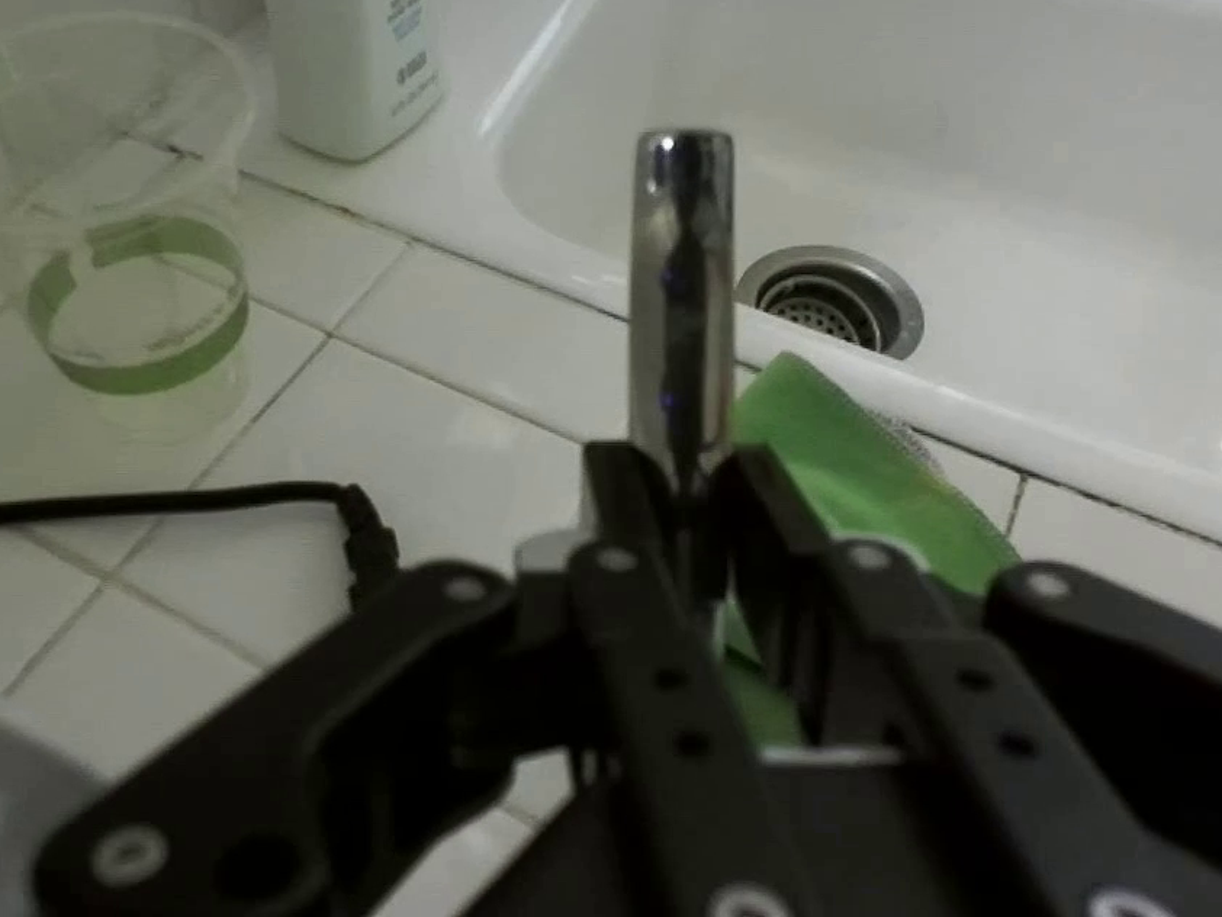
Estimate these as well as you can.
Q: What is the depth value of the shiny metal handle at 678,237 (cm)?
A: It's 16.4 cm away.
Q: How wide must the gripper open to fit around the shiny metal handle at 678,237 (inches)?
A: My estimate is 0.6 in.
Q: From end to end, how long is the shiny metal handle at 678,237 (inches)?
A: Around 2.2 in, longest side.
